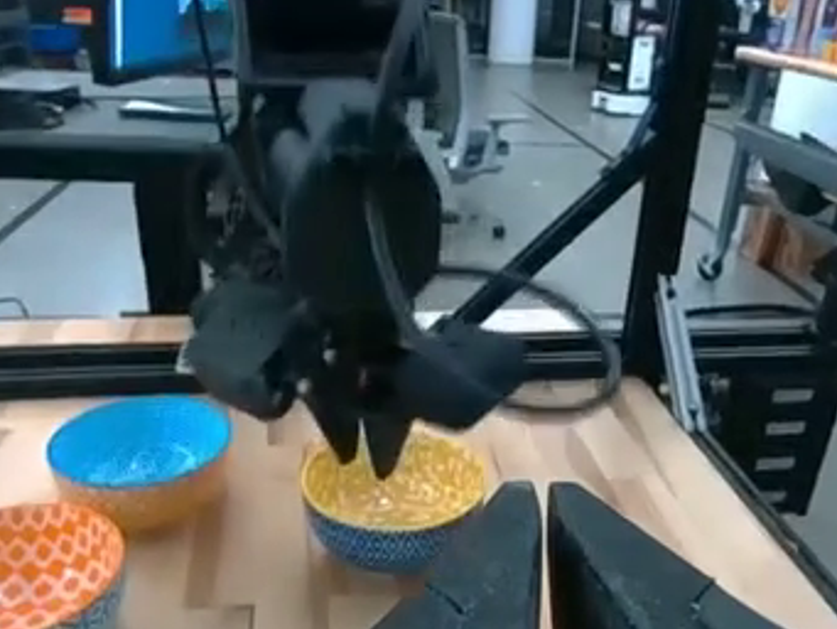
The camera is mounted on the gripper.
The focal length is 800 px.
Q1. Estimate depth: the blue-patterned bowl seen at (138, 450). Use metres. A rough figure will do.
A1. It's 0.58 meters away.

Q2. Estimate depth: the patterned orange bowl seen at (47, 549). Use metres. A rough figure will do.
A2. It's 0.48 meters away.

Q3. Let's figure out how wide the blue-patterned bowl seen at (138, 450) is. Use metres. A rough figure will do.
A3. 0.12 meters, roughly.

